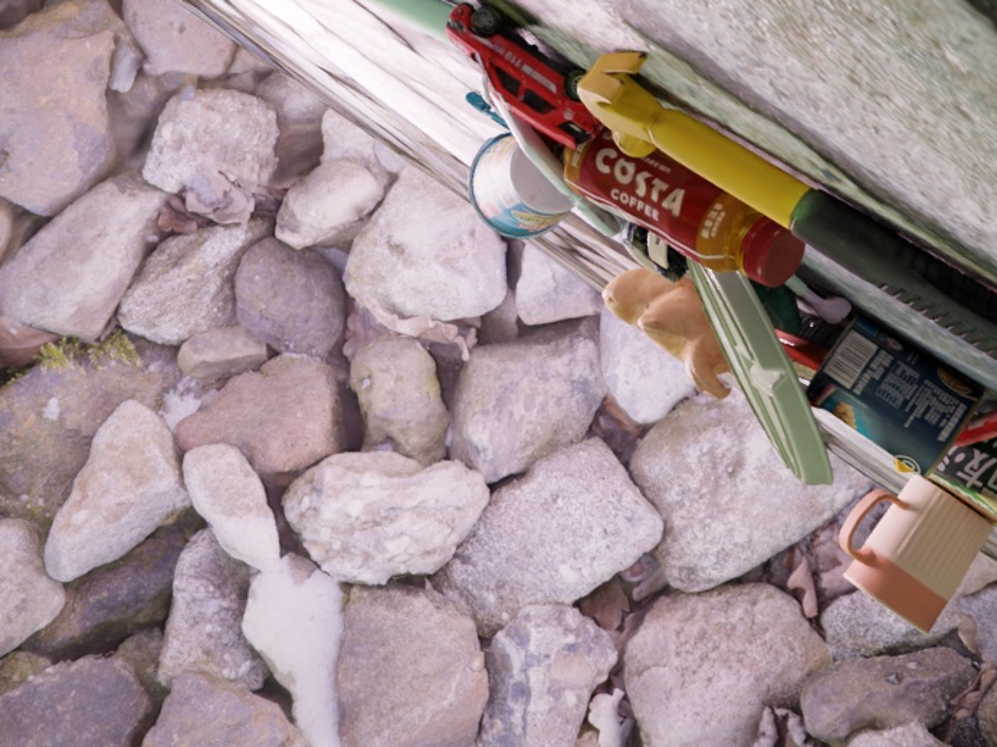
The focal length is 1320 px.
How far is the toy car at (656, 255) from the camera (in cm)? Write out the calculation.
Edges: (619, 233), (686, 273)
Real size ≈ 6.6 cm
Size in the image = √((686 − 619)² + (273 − 233)²) = 78 px
Depth = focal length × real size / size in the image = 1320 × 6.6 / 78 = 111.7 cm
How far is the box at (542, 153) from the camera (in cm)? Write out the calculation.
Edges: (483, 89), (615, 238)
Real size ≈ 14.6 cm
Size in the image = √((615 − 483)² + (238 − 89)²) = 199 px
Depth = focal length × real size / size in the image = 1320 × 14.6 / 199 = 96.8 cm
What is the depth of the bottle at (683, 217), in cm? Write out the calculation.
Edges: (575, 147), (793, 275)
Real size ≈ 15.9 cm
Size in the image = √((793 − 575)² + (275 − 147)²) = 253 px
Depth = focal length × real size / size in the image = 1320 × 15.9 / 253 = 83.0 cm
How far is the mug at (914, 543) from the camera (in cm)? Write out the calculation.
Edges: (854, 505), (964, 578)
Real size ≈ 11.0 cm
Size in the image = √((964 − 854)² + (578 − 505)²) = 132 px
Depth = focal length × real size / size in the image = 1320 × 11.0 / 132 = 110.0 cm
